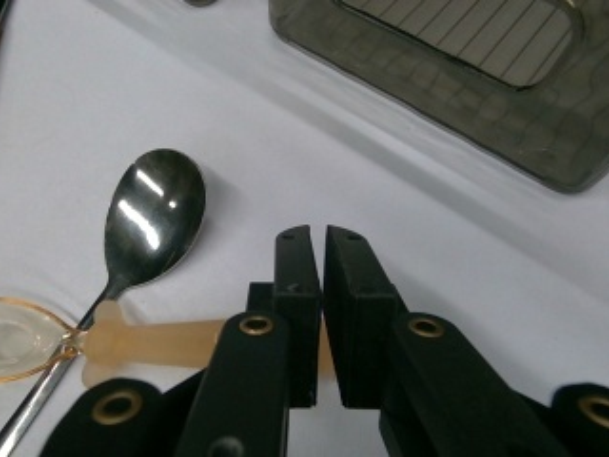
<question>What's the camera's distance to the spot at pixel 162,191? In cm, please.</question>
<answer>14.1 cm.</answer>
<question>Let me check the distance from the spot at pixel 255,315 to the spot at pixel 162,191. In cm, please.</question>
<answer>8.5 cm.</answer>
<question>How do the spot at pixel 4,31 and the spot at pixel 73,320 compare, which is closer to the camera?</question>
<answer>The spot at pixel 73,320.</answer>
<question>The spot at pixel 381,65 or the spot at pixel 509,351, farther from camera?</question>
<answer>The spot at pixel 381,65.</answer>
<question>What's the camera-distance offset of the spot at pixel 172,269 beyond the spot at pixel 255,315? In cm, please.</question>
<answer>7.3 cm.</answer>
